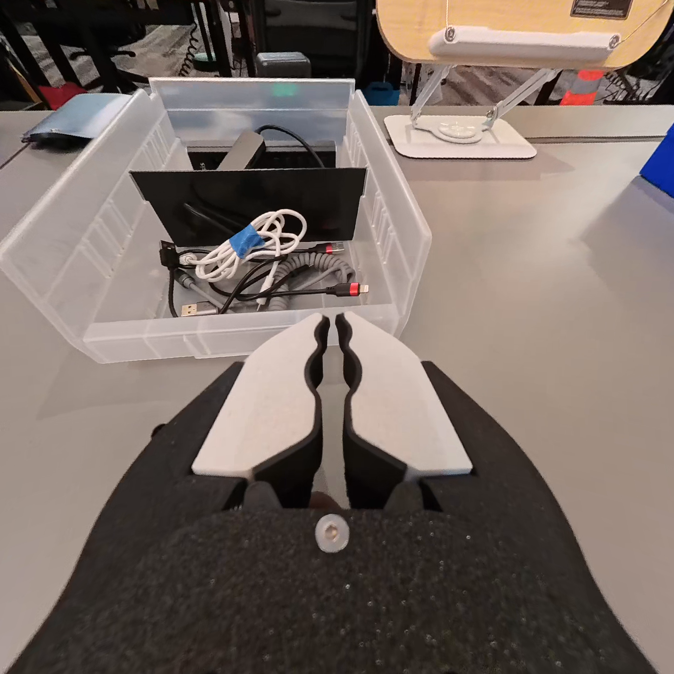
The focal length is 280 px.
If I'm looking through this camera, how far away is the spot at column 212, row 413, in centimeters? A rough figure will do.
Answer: 8 centimeters.
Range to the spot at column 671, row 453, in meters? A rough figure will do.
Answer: 0.19 meters.
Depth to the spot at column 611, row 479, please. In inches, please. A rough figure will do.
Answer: 7 inches.
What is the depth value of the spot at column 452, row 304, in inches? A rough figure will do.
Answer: 10 inches.
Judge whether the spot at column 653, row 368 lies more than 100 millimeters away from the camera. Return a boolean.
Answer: True
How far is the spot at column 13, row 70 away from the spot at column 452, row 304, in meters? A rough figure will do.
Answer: 1.24 meters.
